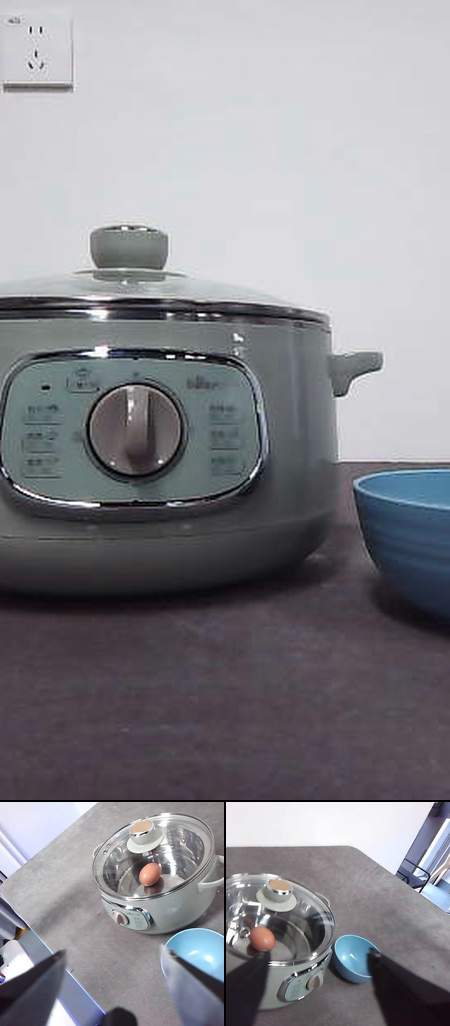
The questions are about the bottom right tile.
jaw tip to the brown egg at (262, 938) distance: 0.35 m
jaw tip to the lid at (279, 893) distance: 0.27 m
